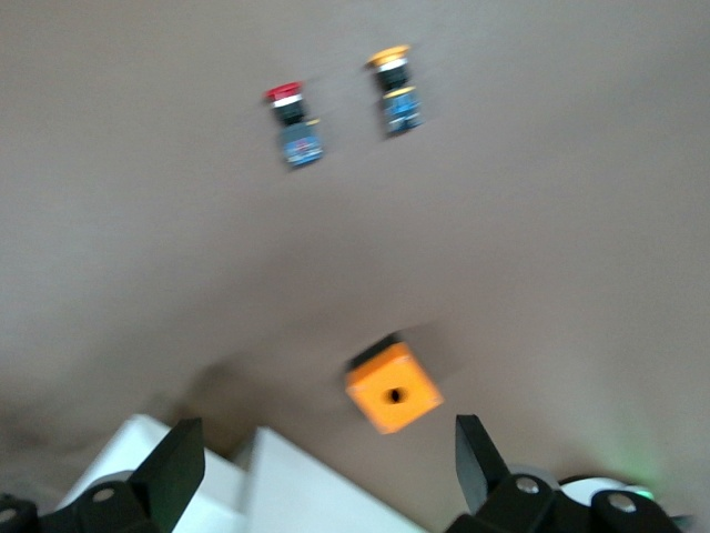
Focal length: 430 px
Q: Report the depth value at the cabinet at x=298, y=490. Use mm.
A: The camera is 494 mm from the cabinet at x=298, y=490.
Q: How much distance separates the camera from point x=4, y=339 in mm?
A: 492 mm.
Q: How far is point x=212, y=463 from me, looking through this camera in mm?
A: Point x=212, y=463 sits about 486 mm away.
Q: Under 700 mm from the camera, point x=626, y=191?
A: Yes
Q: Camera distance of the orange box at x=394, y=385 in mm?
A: 482 mm.
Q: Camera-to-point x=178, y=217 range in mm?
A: 470 mm or so.
